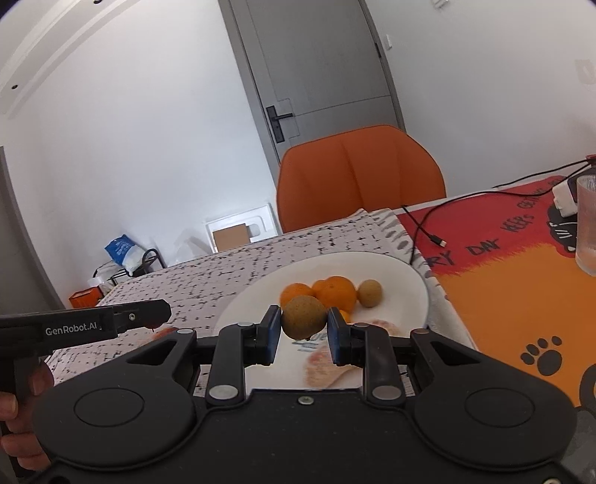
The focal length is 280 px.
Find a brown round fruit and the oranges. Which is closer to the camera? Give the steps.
Brown round fruit: at (304, 317), depth: about 12.4 cm
Oranges: at (337, 292), depth: about 26.1 cm
Comparison: 12.4 < 26.1
Closer: brown round fruit
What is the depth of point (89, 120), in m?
1.460
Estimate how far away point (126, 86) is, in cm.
140.3
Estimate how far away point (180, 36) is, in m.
1.295
